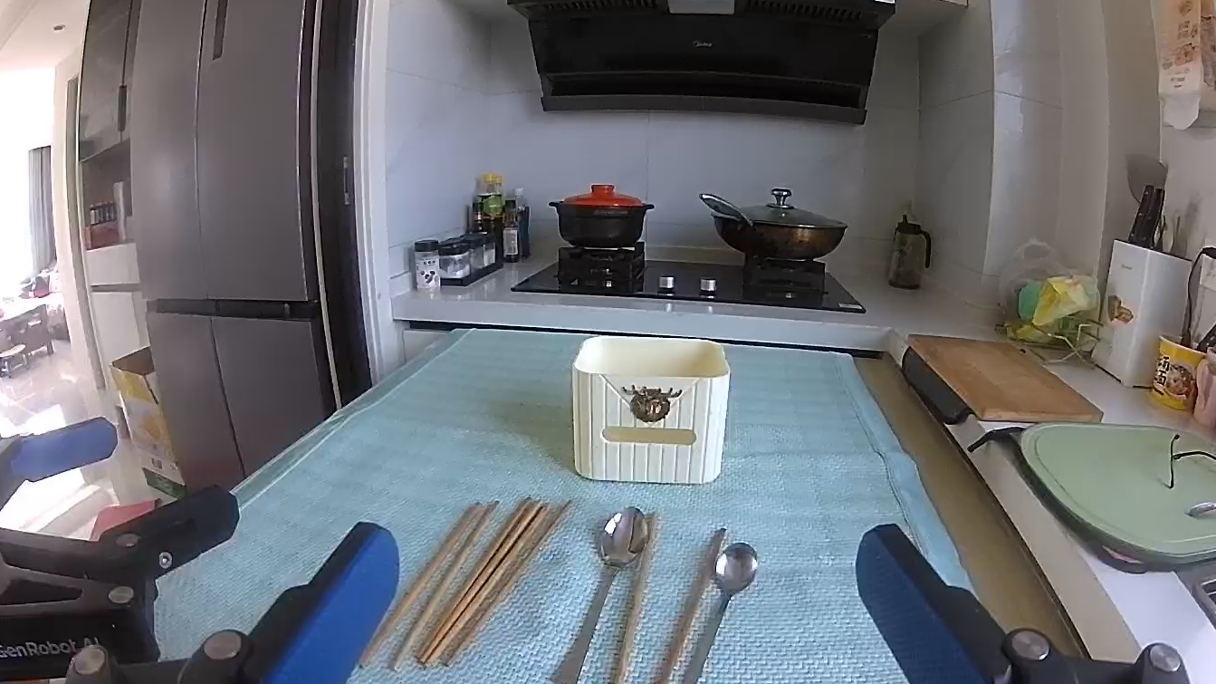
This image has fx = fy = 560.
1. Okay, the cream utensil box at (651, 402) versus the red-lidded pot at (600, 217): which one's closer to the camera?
The cream utensil box, it seems.
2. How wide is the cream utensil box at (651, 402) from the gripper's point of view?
Just about 0.156 metres.
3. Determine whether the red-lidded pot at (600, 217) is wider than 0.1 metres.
yes
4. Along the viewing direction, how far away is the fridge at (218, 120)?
Approximately 0.999 metres.
